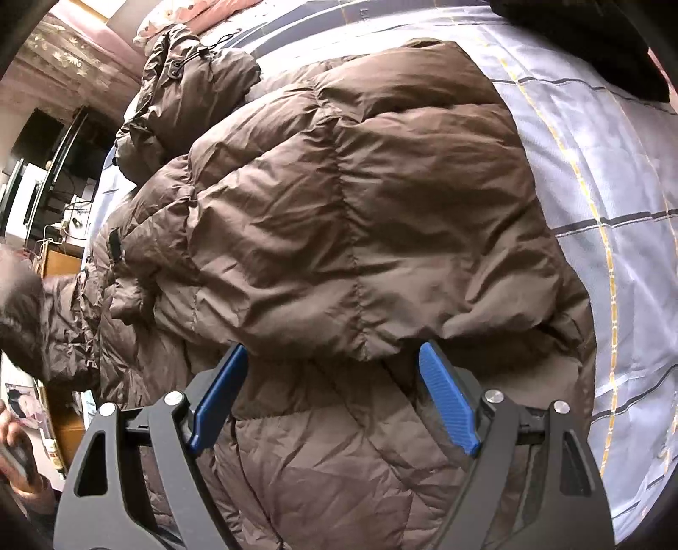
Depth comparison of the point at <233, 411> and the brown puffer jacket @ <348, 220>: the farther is the point at <233, 411>.
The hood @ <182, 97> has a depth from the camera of one hundred ninety-three millimetres.
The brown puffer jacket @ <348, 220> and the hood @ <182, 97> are two hundred forty-four millimetres apart.
